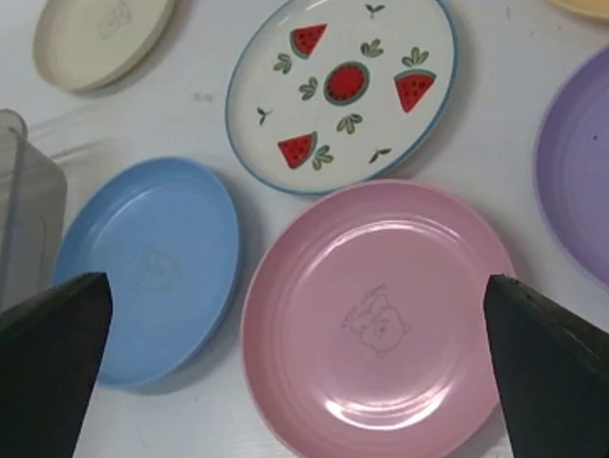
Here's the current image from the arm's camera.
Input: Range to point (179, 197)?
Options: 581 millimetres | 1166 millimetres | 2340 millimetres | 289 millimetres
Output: 581 millimetres
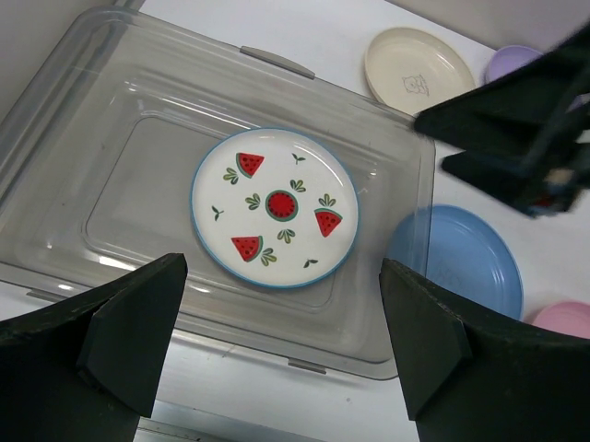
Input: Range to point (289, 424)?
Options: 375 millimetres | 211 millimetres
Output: 375 millimetres
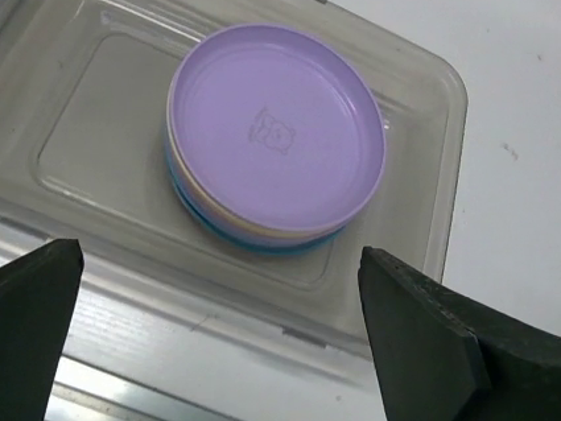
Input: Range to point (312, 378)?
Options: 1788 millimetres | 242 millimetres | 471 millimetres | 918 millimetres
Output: 471 millimetres
